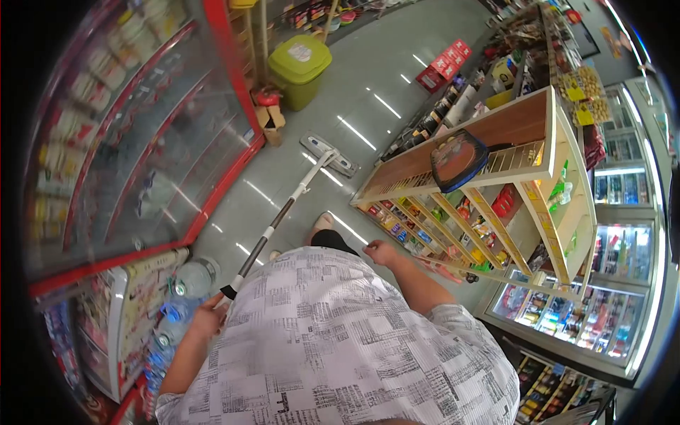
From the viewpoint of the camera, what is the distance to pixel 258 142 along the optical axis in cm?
124.6

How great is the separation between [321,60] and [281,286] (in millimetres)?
1177

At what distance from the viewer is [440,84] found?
166.6cm

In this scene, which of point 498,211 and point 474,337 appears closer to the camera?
point 474,337

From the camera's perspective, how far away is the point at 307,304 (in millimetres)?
286

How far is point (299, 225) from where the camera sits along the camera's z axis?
1.50m

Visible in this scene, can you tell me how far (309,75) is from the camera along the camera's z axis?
978 mm

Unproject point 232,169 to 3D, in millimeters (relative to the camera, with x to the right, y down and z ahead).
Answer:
(-791, -291, 1220)

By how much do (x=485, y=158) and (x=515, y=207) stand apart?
0.34 meters

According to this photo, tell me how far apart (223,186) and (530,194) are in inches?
63.39

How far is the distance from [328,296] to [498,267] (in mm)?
942

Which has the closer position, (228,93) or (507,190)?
(507,190)

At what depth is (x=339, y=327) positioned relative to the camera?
9.63 inches

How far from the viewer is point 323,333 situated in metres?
0.24

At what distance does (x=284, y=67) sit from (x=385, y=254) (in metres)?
1.09

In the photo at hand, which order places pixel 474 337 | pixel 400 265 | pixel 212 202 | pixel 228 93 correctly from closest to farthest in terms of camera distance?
pixel 474 337 < pixel 400 265 < pixel 228 93 < pixel 212 202

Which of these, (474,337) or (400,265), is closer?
(474,337)

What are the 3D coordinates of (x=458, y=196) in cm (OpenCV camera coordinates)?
(40.7, -7.2, 79.4)

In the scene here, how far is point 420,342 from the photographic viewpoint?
0.22 meters

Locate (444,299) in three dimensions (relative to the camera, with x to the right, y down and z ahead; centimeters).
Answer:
(22.9, 22.0, 49.6)

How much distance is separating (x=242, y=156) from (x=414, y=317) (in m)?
1.33

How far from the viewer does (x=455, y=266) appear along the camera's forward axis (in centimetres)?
128.9

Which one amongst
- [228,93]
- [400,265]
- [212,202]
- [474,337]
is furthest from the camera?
[212,202]
